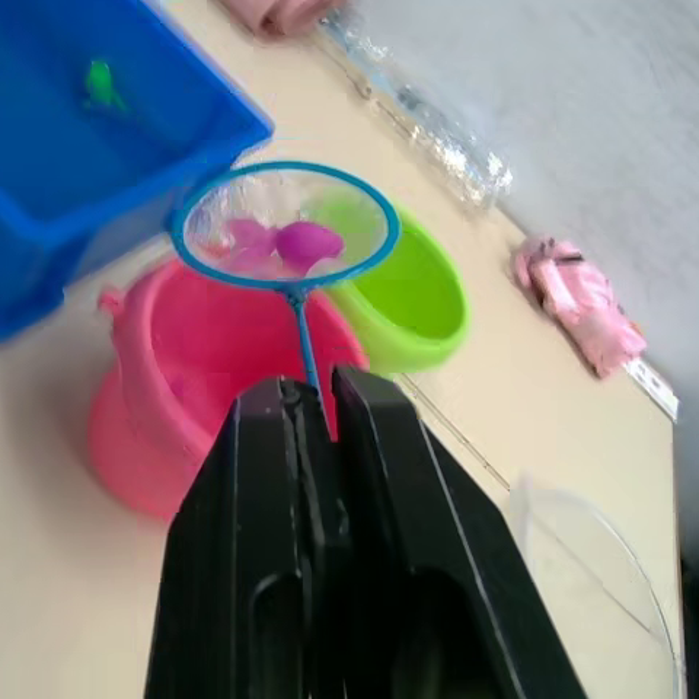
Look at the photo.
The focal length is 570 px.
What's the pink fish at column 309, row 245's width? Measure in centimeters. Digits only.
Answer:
1.8
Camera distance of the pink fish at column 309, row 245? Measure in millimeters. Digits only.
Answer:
192
